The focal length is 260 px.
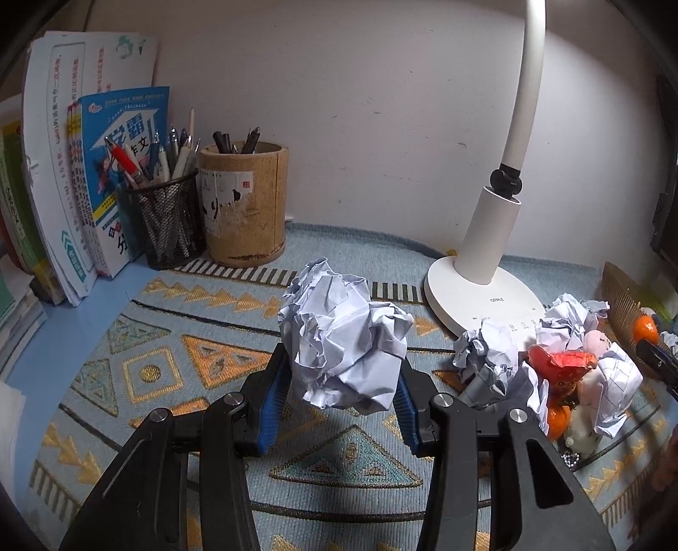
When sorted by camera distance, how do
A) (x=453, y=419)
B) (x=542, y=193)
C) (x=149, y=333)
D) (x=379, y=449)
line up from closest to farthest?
(x=453, y=419)
(x=379, y=449)
(x=149, y=333)
(x=542, y=193)

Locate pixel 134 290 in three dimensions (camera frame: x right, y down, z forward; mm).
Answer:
(-210, 9, 213)

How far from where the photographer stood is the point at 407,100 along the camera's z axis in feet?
0.754

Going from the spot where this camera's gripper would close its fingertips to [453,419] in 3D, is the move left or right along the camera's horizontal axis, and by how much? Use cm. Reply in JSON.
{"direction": "right", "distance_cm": 3.5}

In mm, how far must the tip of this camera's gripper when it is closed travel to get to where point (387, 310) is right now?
47

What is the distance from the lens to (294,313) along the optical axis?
0.097 metres

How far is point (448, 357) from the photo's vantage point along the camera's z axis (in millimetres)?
194

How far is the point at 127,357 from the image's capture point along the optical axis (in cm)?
15.2

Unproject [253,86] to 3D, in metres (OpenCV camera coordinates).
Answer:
(-0.096, -0.228, 0.229)

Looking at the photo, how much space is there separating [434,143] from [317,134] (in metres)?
0.136

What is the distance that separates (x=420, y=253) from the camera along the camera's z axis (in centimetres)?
32.9

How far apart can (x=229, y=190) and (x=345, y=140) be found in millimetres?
143

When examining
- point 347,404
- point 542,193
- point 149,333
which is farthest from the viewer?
point 542,193

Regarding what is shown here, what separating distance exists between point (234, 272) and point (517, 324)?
0.293 m

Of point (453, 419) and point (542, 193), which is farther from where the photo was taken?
point (542, 193)

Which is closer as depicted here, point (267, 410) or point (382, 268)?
point (267, 410)

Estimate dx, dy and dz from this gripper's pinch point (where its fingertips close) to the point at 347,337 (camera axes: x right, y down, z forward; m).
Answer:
(0.004, -0.015, -0.040)

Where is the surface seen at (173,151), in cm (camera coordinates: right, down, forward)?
(-18.1, -14.7, 22.3)

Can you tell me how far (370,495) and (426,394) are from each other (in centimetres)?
8.3

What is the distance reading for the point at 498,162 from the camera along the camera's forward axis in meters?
0.254

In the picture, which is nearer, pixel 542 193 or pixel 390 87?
pixel 390 87

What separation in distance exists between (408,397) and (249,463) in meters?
0.101

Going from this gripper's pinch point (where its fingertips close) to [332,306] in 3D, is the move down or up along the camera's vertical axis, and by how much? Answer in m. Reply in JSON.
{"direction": "up", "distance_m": 0.026}

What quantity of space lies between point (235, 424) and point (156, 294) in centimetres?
21.0

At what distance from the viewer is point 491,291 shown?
249 millimetres

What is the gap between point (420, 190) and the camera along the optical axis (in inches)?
11.40

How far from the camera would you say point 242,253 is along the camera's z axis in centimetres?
25.3
